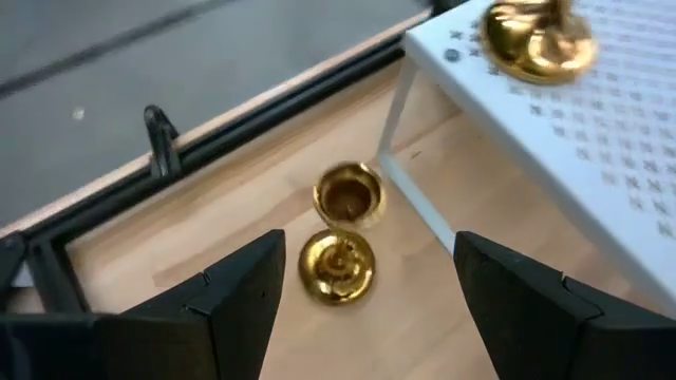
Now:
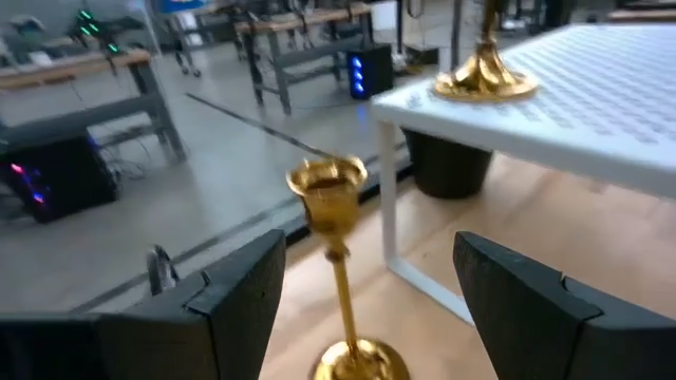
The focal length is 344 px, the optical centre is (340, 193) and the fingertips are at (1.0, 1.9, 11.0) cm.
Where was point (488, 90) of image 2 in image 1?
[532, 62]
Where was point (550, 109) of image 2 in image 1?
[582, 112]
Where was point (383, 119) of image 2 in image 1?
[414, 59]
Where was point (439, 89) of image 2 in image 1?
[484, 34]
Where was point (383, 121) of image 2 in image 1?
[413, 60]
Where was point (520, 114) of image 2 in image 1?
[550, 114]
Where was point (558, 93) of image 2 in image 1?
[603, 79]
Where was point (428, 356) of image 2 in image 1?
[394, 252]
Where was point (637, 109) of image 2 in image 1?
[657, 138]
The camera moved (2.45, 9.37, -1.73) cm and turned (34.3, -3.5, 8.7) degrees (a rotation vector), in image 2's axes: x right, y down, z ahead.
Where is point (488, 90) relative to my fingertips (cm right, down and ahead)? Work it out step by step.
Match in image 1: (532, 62)
Lens distortion: small
Without the rotation = (532, 62) rotated by (-34.3, 3.5, -8.7) degrees = (541, 245)
Parallax in y = 245 − 90 = 155 px
Pixels from centre = 245 − 193 = 52 px
Depth = (focal length × move down − pixels from centre × move ahead) ÷ parallax = (344 × 9.37 − 52 × (-1.73)) ÷ 155 = (3223.28 − (-89.96)) ÷ 155 = 3313.24 ÷ 155 = 21.4 cm
Right of the camera = (x − centre x) × depth ÷ focal length = (488 − 340) × 21.4 ÷ 344 = 9.2 cm
Down from the camera = (y − centre y) × depth ÷ focal length = (90 − 193) × 21.4 ÷ 344 = -6.4 cm
Offset = (right, down, depth) − fingertips = (9.2, -6.4, 21.4) − (1.0, 1.9, 11.0) = (8.2, -8.3, 10.4) cm
Is that point where the fingertips would close? no
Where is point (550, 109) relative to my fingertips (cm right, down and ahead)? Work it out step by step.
Match in image 1: (582, 112)
Lens distortion: small
Without the rotation = (582, 112) rotated by (-34.3, 3.5, -8.7) degrees = (618, 284)
Parallax in y = 284 − 109 = 175 px
Pixels from centre = 284 − 193 = 91 px
Depth = (focal length × move down − pixels from centre × move ahead) ÷ parallax = (344 × 9.37 − 91 × (-1.73)) ÷ 175 = (3223.28 − (-157.43)) ÷ 175 = 3380.71 ÷ 175 = 19.3 cm
Right of the camera ≈ 12.0 cm
Down from the camera ≈ -4.8 cm
Offset = (right, down, depth) − fingertips = (12.0, -4.8, 19.3) − (1.0, 1.9, 11.0) = (11.0, -6.7, 8.3) cm
Is that point where the fingertips would close? no
